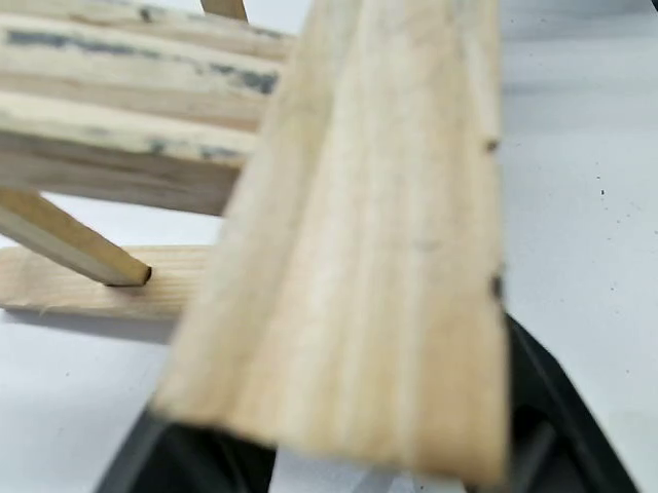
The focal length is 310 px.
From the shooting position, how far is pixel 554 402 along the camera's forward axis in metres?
0.058

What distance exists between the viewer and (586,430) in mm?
56

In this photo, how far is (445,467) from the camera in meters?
0.050

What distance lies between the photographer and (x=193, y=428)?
2.21 inches

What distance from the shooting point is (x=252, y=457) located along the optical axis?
6.5 centimetres

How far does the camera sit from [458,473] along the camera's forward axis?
0.163 feet
